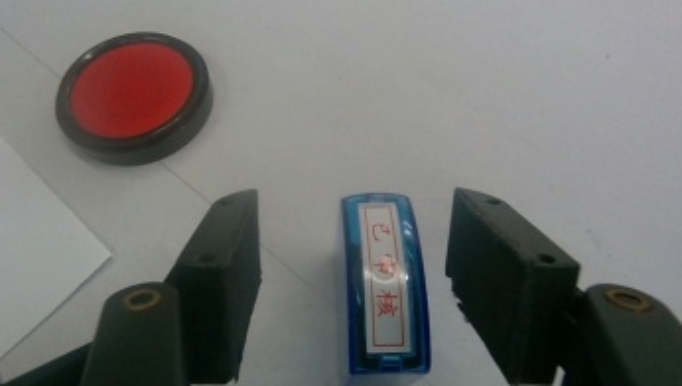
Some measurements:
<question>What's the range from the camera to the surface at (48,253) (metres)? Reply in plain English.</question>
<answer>The range from the camera to the surface at (48,253) is 0.164m.</answer>
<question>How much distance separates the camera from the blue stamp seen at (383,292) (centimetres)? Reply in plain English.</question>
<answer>In this image, the depth of the blue stamp seen at (383,292) is roughly 10.2cm.</answer>
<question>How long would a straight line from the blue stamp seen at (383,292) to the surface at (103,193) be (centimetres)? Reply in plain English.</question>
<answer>distance from the blue stamp seen at (383,292) to the surface at (103,193) is roughly 13.6cm</answer>
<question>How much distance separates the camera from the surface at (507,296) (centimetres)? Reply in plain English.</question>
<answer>The distance between the lens and the surface at (507,296) is 7.8cm.</answer>
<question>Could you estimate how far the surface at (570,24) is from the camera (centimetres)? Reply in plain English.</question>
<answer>Looking through the camera, the surface at (570,24) is about 22.7cm away.</answer>
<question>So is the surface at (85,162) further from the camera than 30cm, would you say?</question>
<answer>no</answer>
